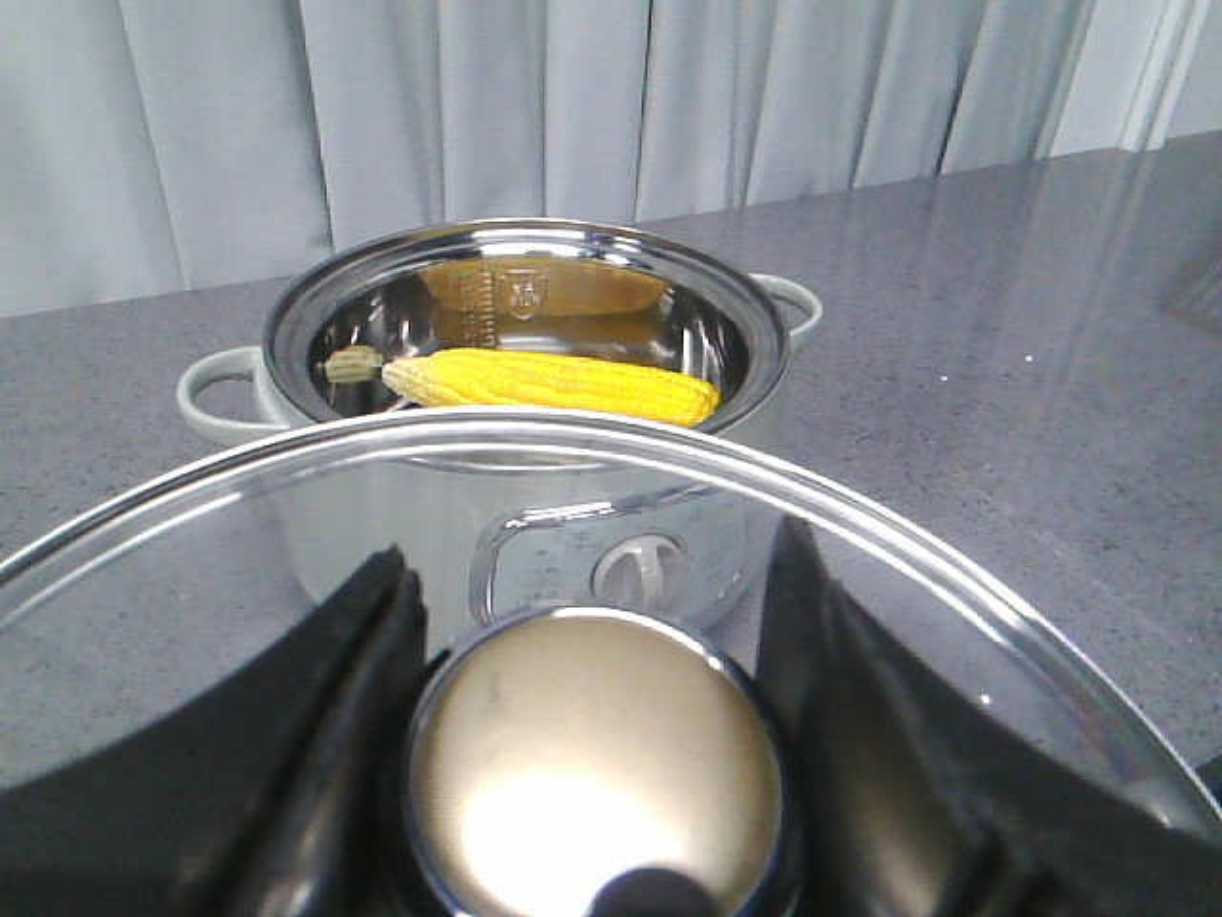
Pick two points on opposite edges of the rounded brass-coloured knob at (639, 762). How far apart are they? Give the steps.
True size ~ 3.7 cm
Edge pixels: (407, 762), (785, 762)
Size in the image = 785 - 407 = 378 px
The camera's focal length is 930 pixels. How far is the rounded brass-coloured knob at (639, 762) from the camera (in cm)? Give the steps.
Distance from the camera = focal length * true size / size in the image = 930 * 3.7 / 378 = 9.1 cm
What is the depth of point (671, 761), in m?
0.091
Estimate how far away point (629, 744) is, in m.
0.092
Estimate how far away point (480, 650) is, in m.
0.099
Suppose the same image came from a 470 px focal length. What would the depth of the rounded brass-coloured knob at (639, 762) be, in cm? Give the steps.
Distance from the camera = focal length * true size / size in the image = 470 * 3.7 / 378 = 4.6 cm
